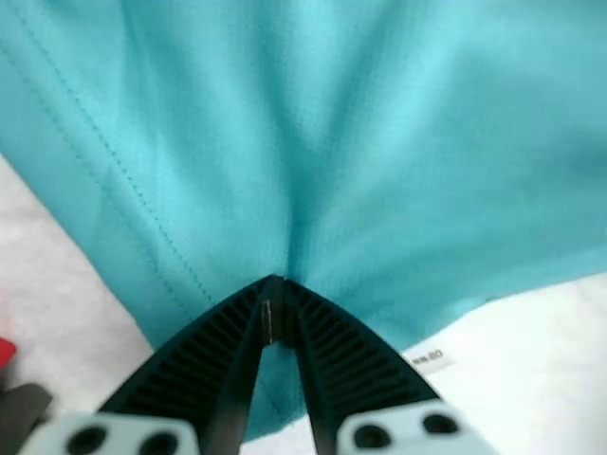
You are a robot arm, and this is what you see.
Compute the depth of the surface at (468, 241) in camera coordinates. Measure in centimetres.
about 13.8 centimetres
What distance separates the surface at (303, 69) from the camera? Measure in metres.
about 0.119 metres
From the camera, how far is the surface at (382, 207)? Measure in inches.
about 5.2 inches
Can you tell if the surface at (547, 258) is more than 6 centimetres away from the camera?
yes
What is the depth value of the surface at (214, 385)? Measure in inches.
about 3.4 inches
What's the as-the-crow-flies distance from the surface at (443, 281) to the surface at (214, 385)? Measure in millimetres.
about 82 millimetres
